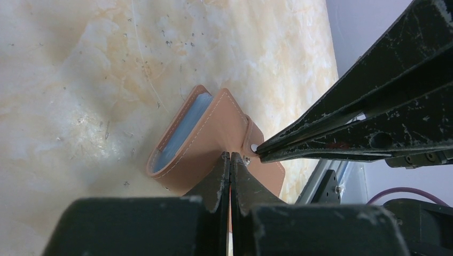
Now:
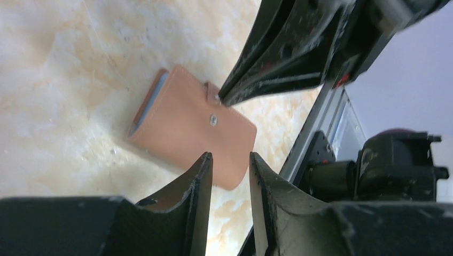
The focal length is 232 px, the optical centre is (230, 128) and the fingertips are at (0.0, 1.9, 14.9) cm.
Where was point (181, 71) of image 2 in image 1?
[227, 98]
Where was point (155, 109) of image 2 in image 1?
[192, 142]
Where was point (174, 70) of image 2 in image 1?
[220, 95]
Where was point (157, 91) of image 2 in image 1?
[192, 114]
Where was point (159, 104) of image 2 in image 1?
[197, 136]
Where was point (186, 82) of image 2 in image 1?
[228, 112]
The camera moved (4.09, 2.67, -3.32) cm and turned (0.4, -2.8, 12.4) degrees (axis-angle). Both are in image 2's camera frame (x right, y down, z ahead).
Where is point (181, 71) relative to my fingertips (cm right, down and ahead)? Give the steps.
Match in image 1: (227, 98)
Lens distortion: small
Without the rotation = (227, 98) rotated by (-0.4, 2.8, -12.4) degrees = (232, 100)
Disparity in x = 232 − 181 = 51 px
Pixels from centre = 232 − 230 = 2 px
Depth = (focal length × move right − pixels from centre × move ahead) ÷ disparity = (232 × 4.09 − 2 × (-3.32)) ÷ 51 = (948.88 − (-6.64)) ÷ 51 = 955.52 ÷ 51 = 18.7 cm
Right of the camera = (x − centre x) × depth ÷ focal length = (181 − 230) × 18.7 ÷ 232 = -3.9 cm
Down from the camera = (y − centre y) × depth ÷ focal length = (71 − 128) × 18.7 ÷ 232 = -4.6 cm
From the fingertips = (right, down, depth) − fingertips = (-3.9, -4.6, 18.7) − (0.0, 1.9, 14.9) = (-3.9, -6.5, 3.8) cm
Between the fingers? no
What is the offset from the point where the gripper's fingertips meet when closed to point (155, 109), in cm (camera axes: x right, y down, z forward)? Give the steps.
Match in image 1: (192, 142)
Lens distortion: small
Without the rotation = (192, 142) rotated by (-0.4, 2.8, -12.4) degrees = (207, 150)
Disparity in x = 207 − 155 = 52 px
Pixels from centre = 207 − 230 = -23 px
Depth = (focal length × move right − pixels from centre × move ahead) ÷ disparity = (232 × 4.09 − (-23) × (-3.32)) ÷ 52 = (948.88 − 76.36) ÷ 52 = 872.52 ÷ 52 = 16.8 cm
Right of the camera = (x − centre x) × depth ÷ focal length = (155 − 230) × 16.8 ÷ 232 = -5.4 cm
Down from the camera = (y − centre y) × depth ÷ focal length = (109 − 128) × 16.8 ÷ 232 = -1.4 cm
From the fingertips = (right, down, depth) − fingertips = (-5.4, -1.4, 16.8) − (0.0, 1.9, 14.9) = (-5.4, -3.3, 1.9) cm
Between the fingers? no
